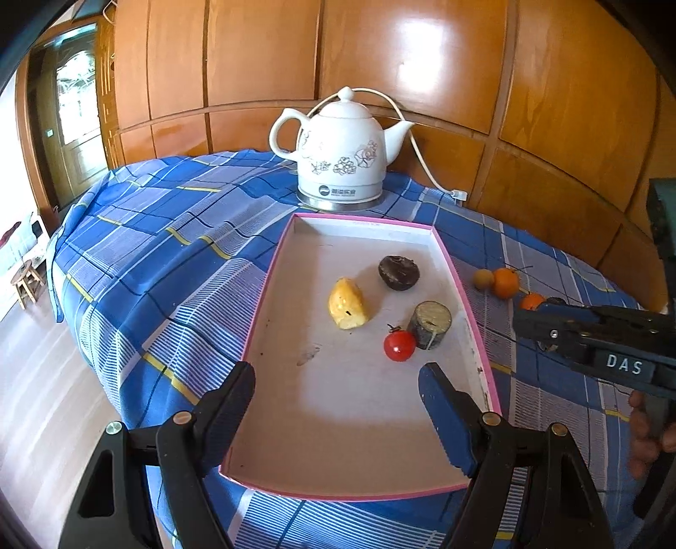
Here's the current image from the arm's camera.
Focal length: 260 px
1. Of the two, point (167, 312) and point (295, 415), which is closest to the camera?
point (295, 415)
2. Of the two, point (156, 416) and point (489, 322), which is closest to the camera?
point (156, 416)
3. Of the two, point (372, 160) and point (408, 168), which is closest to the camera?
point (372, 160)
4. what is distance of point (223, 241) to the camera
31.4 cm
5. How much is the distance from point (167, 312) to point (408, 168)?
51.7 cm
6. What's the length of the vector from point (156, 416) to point (295, 415)?
12.2 cm
